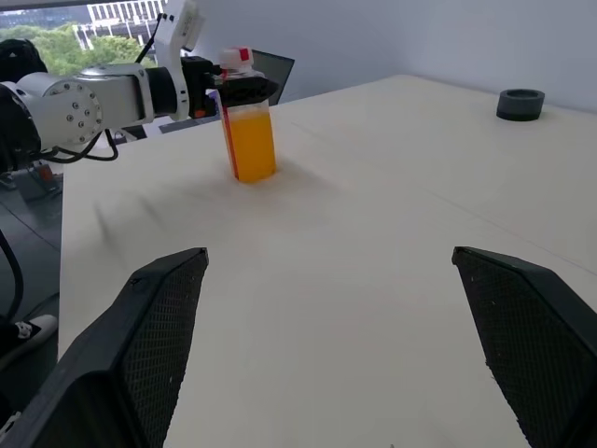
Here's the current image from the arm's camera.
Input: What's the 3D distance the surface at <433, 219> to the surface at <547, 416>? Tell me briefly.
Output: I'd say 29.0 cm.
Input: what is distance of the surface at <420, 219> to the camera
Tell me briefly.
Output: I'd say 34.4 cm.
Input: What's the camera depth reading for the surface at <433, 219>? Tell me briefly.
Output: Somewhere near 34.2 cm.
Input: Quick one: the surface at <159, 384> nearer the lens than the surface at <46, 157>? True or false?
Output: true
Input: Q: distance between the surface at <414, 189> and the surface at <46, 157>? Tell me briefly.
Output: Looks like 35.3 cm.
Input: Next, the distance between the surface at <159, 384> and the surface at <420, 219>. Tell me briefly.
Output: Around 31.2 cm, point to point.
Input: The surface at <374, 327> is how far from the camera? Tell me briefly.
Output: The camera is 24.5 cm from the surface at <374, 327>.
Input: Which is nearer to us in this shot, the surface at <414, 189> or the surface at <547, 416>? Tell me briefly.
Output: Pretty sure it's the surface at <547, 416>.
